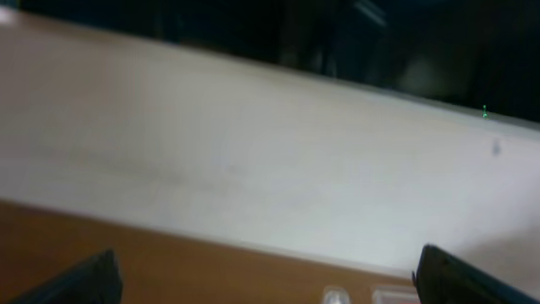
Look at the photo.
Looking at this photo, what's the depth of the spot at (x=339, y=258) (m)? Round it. 0.70 m
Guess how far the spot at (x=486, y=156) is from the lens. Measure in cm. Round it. 65 cm
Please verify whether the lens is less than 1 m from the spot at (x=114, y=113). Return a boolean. true
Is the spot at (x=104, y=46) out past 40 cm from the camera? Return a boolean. true
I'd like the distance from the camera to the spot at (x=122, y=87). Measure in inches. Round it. 24 in
